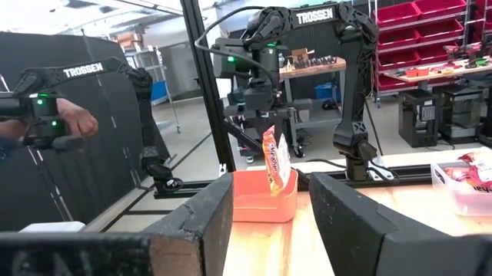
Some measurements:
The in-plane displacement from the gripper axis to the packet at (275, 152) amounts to 0.045 m right and 0.142 m down.
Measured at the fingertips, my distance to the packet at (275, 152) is 0.387 m.
